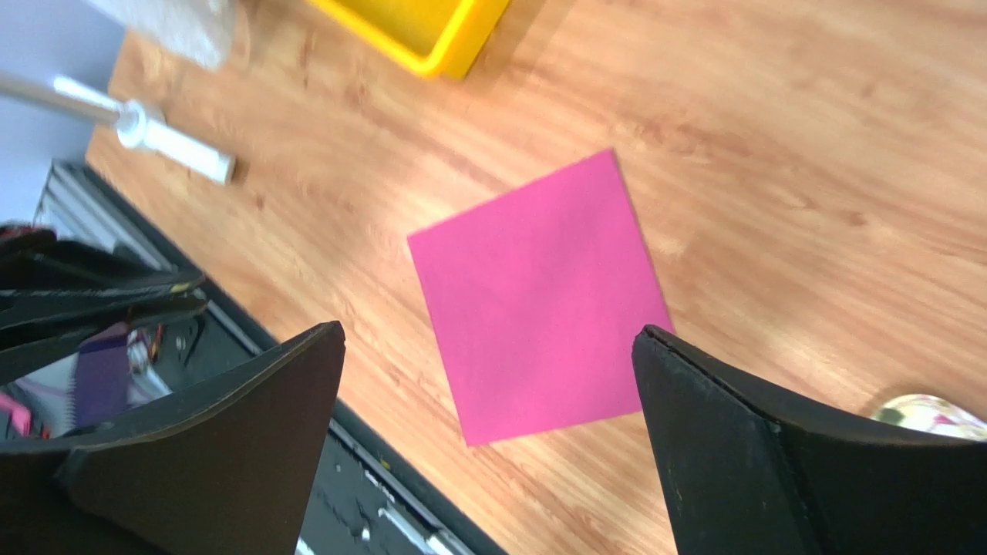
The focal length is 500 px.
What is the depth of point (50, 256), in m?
0.256
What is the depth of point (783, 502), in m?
0.072
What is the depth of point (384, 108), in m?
0.483
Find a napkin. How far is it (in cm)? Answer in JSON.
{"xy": [538, 295], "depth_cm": 41.6}
